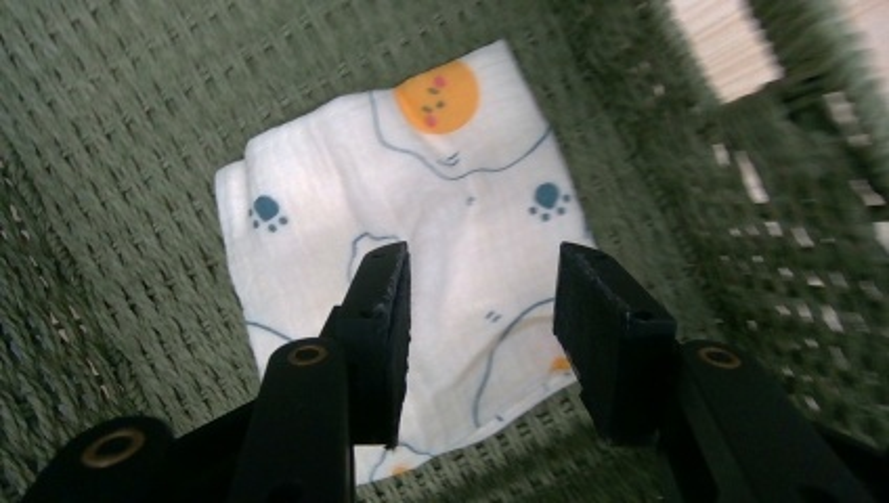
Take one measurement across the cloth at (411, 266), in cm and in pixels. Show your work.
Actual size ≈ 14.9 cm
Edges: (350, 98), (475, 440)
Size in the image = sqrt((475 - 350)^2 + (440 - 98)^2) = 364 px
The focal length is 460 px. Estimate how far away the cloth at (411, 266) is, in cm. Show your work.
Depth = focal length * actual size / size in the image = 460 * 14.9 / 364 = 18.8 cm
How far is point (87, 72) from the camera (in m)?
0.21
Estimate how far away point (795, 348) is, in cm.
15.3
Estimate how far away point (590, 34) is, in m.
0.18
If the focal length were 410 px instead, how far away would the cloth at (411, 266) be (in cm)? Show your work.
Depth = focal length * actual size / size in the image = 410 * 14.9 / 364 = 16.8 cm
